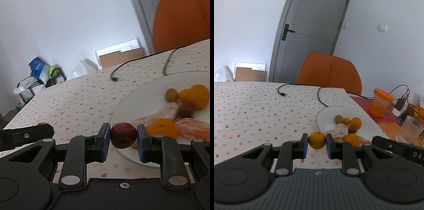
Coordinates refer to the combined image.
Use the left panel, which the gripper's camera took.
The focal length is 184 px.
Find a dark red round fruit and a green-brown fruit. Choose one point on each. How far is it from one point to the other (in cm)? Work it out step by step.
Dark red round fruit: at (124, 135), depth ≈ 12.2 cm
Green-brown fruit: at (172, 95), depth ≈ 30.5 cm
Gap in the image plane ≈ 8.2 cm
Depth gap = 30.5 - 12.2 = 18.3 cm
Distance = sqrt(gap in the image plane^2 + depth gap^2) = sqrt(8.2^2 + 18.3^2) = 20.1 cm
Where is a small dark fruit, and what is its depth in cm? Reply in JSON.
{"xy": [185, 111], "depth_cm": 26.1}
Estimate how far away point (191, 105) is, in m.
0.26
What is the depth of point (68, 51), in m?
1.91
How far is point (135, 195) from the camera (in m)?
0.05
